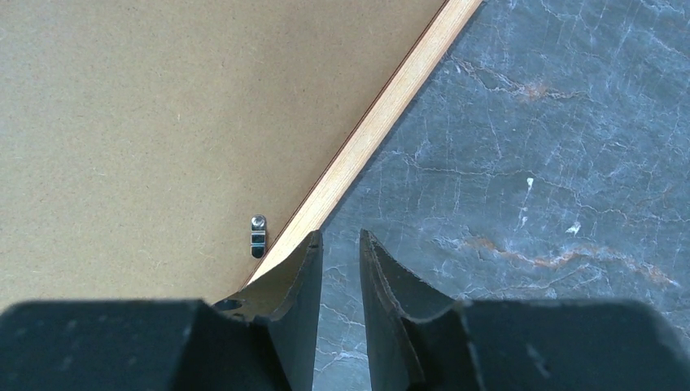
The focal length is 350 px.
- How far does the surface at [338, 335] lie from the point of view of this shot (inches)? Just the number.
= 8.7
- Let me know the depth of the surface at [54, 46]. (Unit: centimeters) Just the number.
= 16.4
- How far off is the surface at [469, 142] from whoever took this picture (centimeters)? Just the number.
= 21.4
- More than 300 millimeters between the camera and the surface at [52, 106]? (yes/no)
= no
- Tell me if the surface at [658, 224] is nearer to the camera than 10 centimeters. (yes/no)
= no
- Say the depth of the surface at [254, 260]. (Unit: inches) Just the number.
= 8.0
